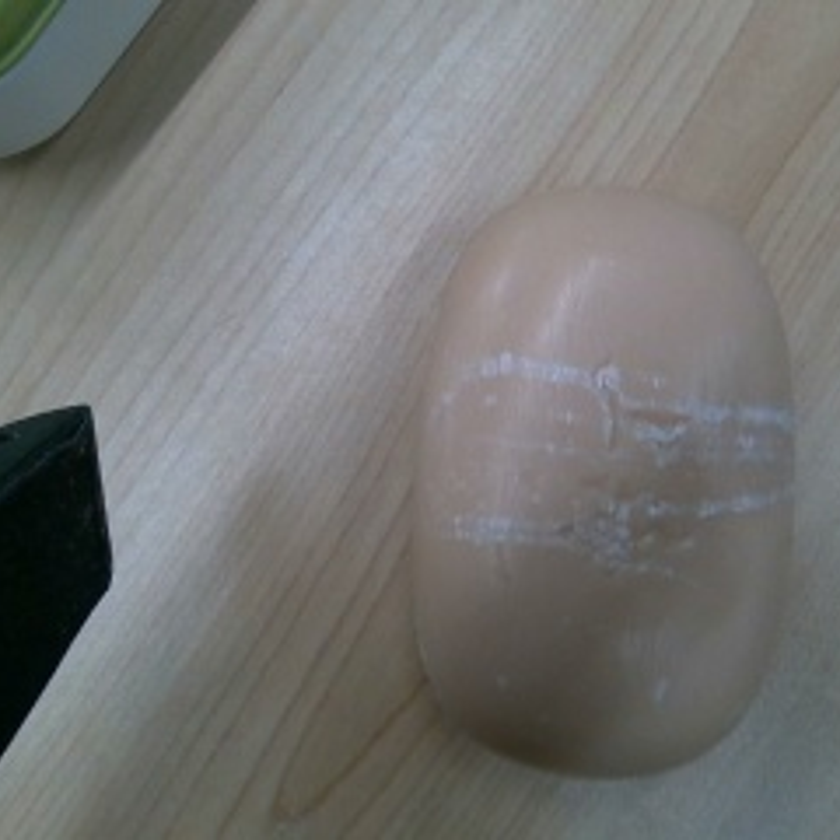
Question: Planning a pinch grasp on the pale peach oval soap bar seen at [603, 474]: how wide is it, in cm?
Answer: Roughly 5.4 centimeters.

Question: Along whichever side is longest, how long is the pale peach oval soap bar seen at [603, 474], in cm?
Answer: 8.9 centimeters or so.

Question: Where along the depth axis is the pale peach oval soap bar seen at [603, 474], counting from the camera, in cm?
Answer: Depth: 10.8 centimeters.

